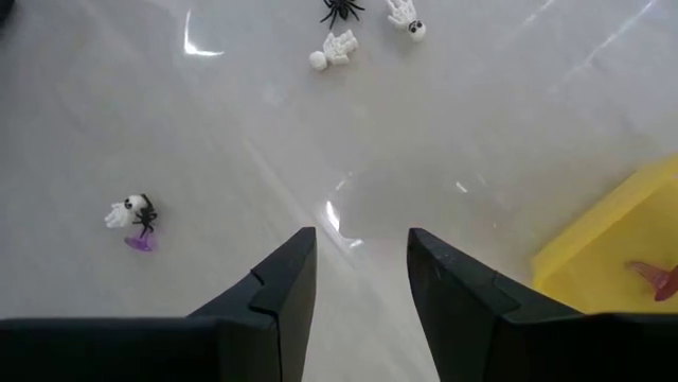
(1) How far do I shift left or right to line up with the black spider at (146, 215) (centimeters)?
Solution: The side-to-side move that centers the gripper on the black spider at (146, 215) is 15.9 cm to the left.
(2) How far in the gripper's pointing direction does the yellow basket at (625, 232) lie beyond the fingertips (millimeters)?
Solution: Measured along the approach axis, the fingertips are short of the yellow basket at (625, 232) by 86 mm.
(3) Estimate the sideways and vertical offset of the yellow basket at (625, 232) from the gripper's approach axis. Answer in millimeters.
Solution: The in-plane displacement from the gripper axis to the yellow basket at (625, 232) amounts to 160 mm to the right and 39 mm down.
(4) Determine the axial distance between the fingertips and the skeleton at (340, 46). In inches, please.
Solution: The fingertips would draw level with the skeleton at (340, 46) after a forward move of 6.0 in.
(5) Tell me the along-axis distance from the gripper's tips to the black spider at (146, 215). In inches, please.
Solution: Looking down the gripper's axis, the fingertips are behind the black spider at (146, 215) by 5.8 in.
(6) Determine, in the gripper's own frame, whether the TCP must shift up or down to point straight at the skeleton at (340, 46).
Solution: In the tool frame, the vertical direction toward the skeleton at (340, 46) is up.
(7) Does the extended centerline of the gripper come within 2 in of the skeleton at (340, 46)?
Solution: No.
